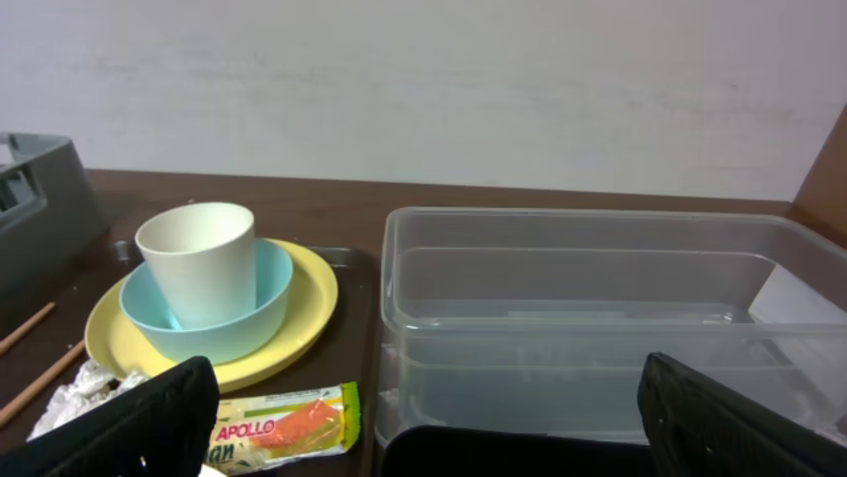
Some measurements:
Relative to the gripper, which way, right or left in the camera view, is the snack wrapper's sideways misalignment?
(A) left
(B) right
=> (A) left
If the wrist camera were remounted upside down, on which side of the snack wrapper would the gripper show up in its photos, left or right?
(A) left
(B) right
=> (A) left
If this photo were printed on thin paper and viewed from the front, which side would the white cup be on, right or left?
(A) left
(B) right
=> (A) left
